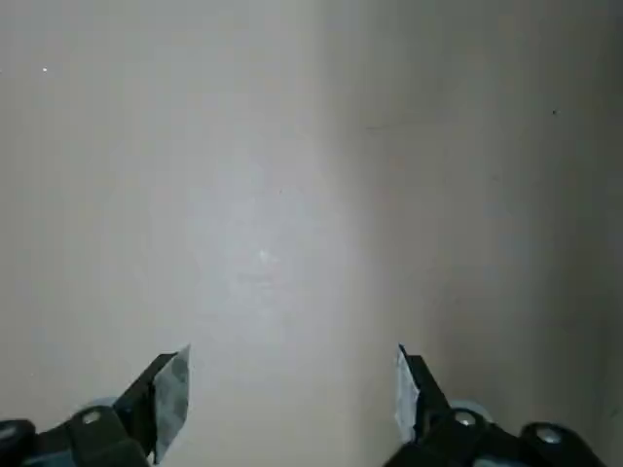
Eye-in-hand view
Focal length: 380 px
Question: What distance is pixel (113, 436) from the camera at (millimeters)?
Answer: 88 millimeters

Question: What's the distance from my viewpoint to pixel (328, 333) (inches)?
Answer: 18.8 inches

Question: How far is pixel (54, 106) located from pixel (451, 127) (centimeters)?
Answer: 44.2 centimeters

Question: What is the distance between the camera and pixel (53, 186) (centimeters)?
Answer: 44.6 centimeters

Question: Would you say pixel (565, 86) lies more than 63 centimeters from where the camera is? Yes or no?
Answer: No

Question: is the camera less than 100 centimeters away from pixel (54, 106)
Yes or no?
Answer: Yes

